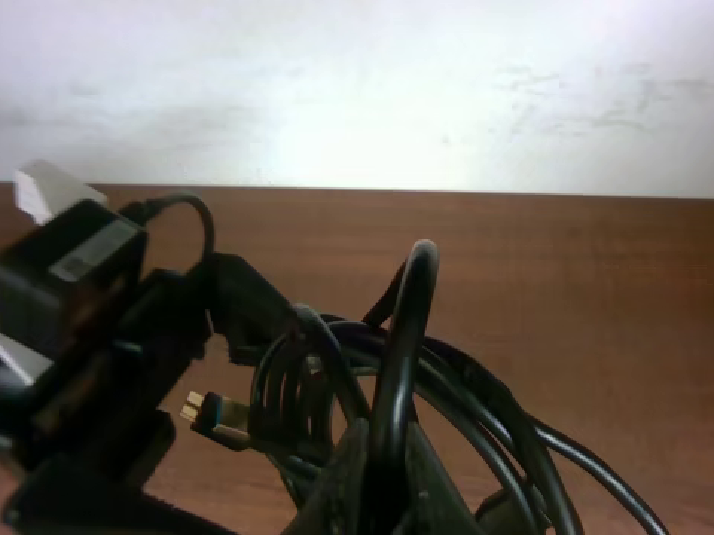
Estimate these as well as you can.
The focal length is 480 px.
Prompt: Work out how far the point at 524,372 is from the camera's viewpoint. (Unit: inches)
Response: 21.6 in

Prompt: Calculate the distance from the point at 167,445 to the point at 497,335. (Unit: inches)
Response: 17.0 in

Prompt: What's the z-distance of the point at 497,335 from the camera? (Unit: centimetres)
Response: 57.8 cm

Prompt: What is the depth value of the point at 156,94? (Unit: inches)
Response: 24.2 in

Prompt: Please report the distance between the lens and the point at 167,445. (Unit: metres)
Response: 0.233 m

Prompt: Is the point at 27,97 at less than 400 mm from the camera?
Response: nope

